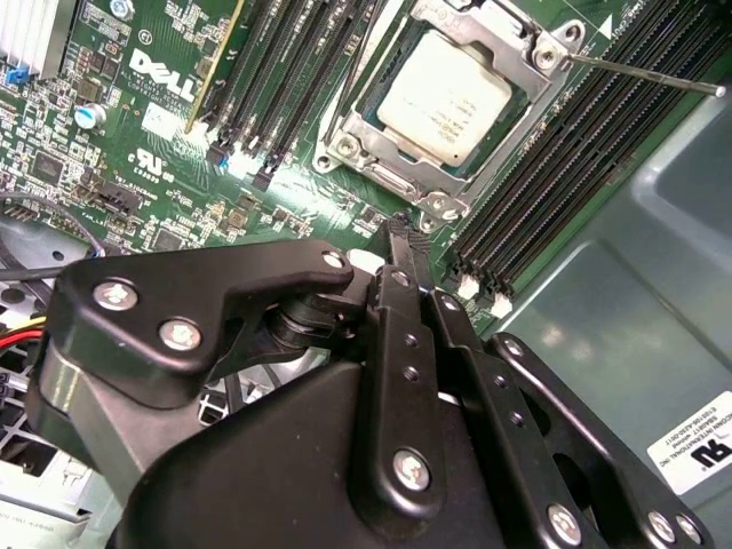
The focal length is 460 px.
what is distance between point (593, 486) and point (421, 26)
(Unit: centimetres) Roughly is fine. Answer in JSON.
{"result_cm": 16}

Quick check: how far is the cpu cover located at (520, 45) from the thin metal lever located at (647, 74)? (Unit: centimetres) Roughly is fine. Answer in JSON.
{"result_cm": 5}

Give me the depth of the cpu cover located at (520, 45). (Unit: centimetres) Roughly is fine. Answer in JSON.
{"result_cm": 17}

